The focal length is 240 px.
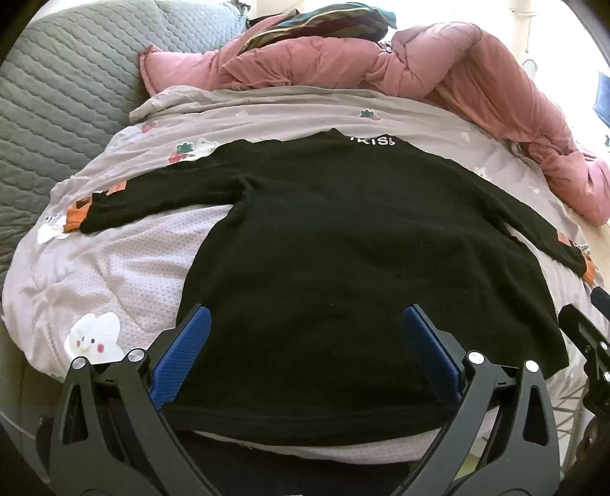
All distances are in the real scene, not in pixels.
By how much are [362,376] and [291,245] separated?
0.129 metres

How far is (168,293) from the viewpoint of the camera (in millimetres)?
175

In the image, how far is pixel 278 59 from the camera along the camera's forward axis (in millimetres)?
490

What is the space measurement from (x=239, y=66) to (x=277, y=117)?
0.775 feet

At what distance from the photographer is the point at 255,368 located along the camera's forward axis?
0.147 meters

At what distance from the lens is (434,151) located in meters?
0.419

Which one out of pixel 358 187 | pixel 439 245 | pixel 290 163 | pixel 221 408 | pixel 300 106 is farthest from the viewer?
pixel 300 106

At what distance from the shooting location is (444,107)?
0.568 meters

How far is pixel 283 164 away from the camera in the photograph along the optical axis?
335mm

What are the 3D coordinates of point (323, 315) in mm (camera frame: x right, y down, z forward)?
(14, 55, 174)

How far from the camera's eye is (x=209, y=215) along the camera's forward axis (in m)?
0.259

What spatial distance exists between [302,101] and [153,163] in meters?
0.408

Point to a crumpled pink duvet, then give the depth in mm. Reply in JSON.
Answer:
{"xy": [438, 68], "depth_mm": 449}

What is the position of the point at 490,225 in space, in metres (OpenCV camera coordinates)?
(0.278, -0.027, 0.271)

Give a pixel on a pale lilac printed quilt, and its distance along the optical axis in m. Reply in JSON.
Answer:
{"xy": [114, 275], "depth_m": 0.181}

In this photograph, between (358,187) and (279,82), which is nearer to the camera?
(358,187)

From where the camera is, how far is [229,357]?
0.488 feet

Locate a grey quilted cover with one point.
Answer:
(64, 88)

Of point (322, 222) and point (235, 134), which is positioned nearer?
point (322, 222)

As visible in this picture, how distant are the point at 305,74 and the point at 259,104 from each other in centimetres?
15.9
